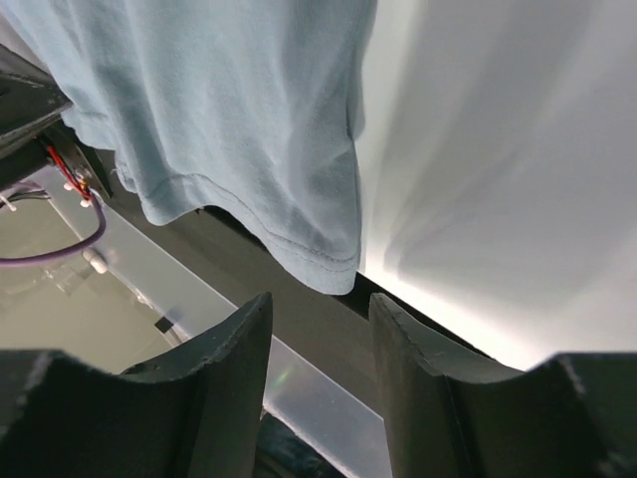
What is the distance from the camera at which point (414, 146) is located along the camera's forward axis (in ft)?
0.349

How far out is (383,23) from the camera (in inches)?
3.40

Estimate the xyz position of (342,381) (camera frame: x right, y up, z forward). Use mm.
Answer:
(28, -99, 294)

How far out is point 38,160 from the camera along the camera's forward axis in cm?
34.9

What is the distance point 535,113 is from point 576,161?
0.015 meters

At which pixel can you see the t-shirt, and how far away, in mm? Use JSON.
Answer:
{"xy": [230, 119], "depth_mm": 135}

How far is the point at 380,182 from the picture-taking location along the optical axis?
0.125 metres

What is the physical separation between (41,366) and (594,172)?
0.104 meters

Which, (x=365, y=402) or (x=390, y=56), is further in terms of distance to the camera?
(x=365, y=402)

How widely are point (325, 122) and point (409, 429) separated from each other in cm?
8.4

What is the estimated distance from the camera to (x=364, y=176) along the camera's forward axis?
127mm

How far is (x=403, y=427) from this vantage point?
0.319 feet

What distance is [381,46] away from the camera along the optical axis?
0.091 m

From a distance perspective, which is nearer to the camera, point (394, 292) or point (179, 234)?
point (394, 292)

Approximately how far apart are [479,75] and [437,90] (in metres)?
0.011

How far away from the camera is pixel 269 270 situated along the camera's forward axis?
23.8 centimetres

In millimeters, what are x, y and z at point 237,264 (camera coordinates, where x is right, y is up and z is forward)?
(-49, -7, 269)

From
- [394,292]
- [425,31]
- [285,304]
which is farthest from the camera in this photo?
[285,304]
